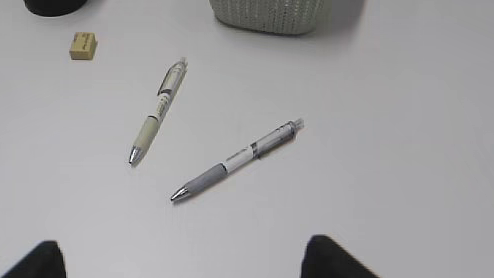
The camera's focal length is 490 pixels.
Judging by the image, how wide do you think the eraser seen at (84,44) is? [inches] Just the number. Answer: 1.0
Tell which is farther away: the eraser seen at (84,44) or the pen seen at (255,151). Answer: eraser
